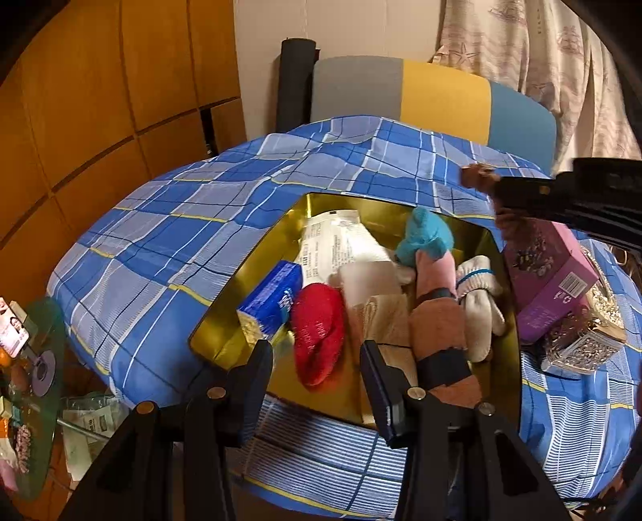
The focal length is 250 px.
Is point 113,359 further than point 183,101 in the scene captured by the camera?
No

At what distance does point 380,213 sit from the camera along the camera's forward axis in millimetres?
334

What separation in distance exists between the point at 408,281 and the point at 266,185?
1.127 ft

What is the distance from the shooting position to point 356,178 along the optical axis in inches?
18.99

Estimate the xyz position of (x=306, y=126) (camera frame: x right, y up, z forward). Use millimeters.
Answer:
(-29, 542, 752)

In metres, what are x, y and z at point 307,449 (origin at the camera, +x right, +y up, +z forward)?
(-0.006, -0.136, 0.166)

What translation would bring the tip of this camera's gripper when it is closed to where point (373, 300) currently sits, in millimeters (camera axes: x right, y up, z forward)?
(44, 20, 52)

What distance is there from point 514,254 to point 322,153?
497 millimetres

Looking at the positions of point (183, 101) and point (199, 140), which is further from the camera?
point (199, 140)

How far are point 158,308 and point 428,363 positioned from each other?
0.308 m

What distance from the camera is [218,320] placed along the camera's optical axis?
0.714ft

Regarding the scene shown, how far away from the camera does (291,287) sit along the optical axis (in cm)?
22.7

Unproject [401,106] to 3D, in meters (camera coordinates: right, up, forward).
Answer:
(0.340, 0.686, 0.753)

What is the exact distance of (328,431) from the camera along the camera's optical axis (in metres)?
0.176

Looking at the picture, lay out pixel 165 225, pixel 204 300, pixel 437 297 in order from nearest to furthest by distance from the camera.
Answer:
pixel 437 297, pixel 204 300, pixel 165 225

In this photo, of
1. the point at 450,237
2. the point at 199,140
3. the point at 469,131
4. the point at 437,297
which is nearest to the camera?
the point at 437,297

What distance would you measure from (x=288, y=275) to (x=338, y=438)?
5.95 inches

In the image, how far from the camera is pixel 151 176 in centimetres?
73.3

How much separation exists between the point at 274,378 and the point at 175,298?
0.170m

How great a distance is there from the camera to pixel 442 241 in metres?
0.234

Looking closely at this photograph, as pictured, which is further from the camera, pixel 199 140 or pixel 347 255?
pixel 199 140

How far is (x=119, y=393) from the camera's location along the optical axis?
20.8 cm

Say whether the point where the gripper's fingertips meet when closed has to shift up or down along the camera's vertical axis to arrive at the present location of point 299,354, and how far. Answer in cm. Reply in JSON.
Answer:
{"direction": "down", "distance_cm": 3.0}

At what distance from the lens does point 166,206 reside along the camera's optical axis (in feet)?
1.551

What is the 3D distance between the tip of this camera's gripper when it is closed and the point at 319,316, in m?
0.082

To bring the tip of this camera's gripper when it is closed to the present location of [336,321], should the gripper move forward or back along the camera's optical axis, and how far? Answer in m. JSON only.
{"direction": "forward", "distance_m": 0.083}

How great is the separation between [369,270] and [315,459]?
17.8 centimetres
